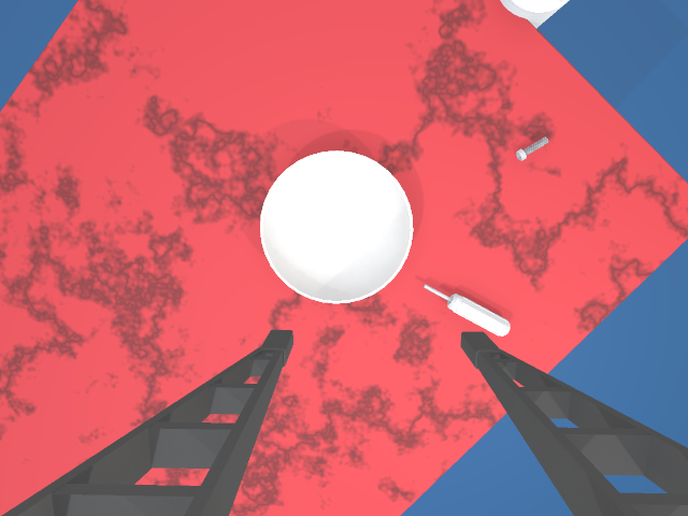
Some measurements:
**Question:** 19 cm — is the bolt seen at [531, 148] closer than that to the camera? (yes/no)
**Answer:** no

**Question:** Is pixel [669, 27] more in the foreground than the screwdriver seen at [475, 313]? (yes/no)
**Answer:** no

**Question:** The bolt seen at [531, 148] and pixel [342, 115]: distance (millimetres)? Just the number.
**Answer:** 217

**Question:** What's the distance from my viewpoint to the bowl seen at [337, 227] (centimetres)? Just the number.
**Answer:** 47.8

